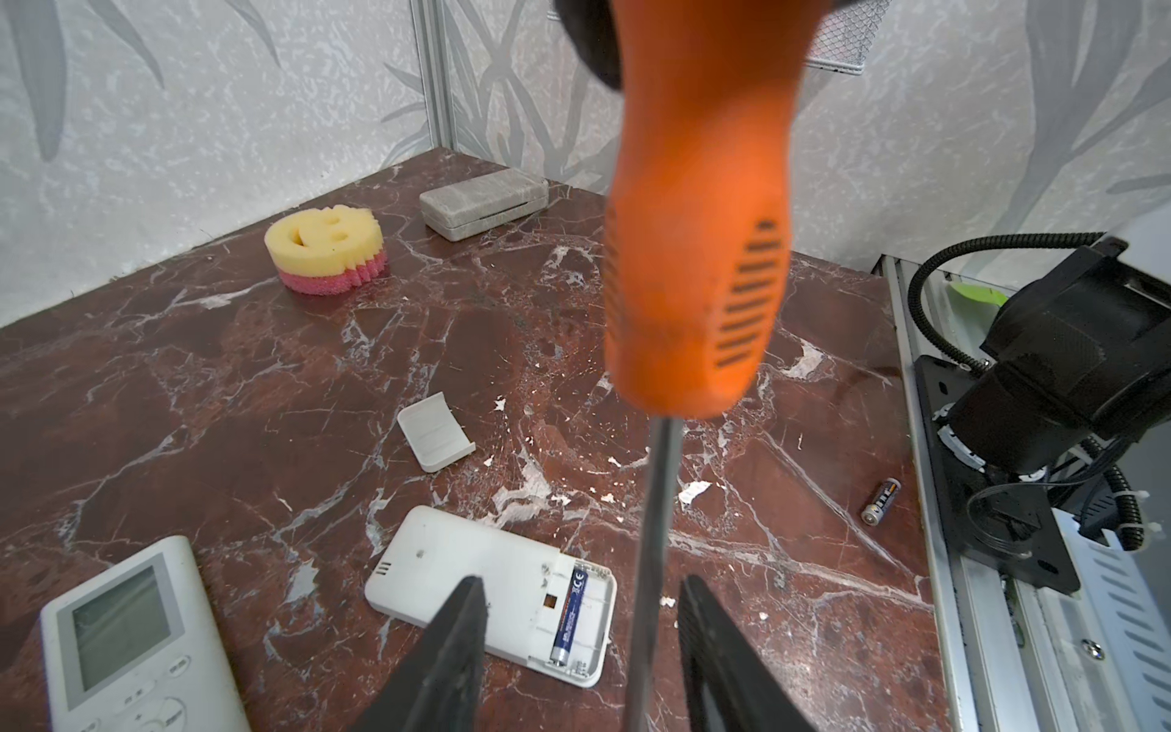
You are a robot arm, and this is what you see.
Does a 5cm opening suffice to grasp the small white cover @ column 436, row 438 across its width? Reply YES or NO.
YES

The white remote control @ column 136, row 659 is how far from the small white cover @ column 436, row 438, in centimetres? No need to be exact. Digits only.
16

